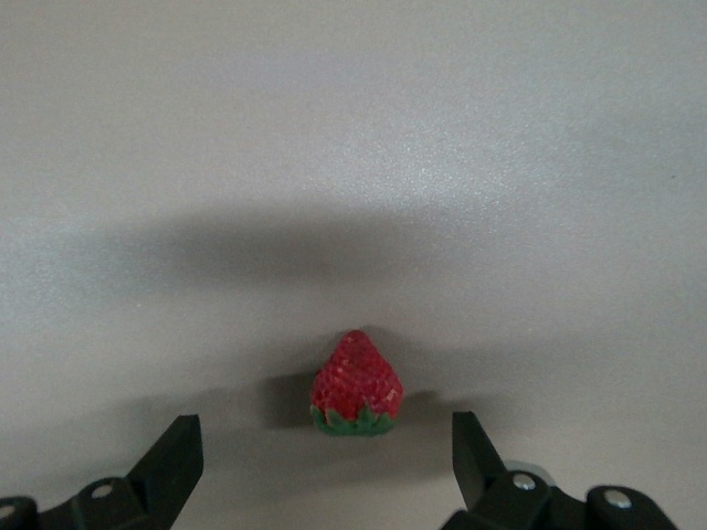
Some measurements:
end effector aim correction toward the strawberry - Right 0.4 in, then up 0.8 in
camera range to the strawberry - 5.6 in
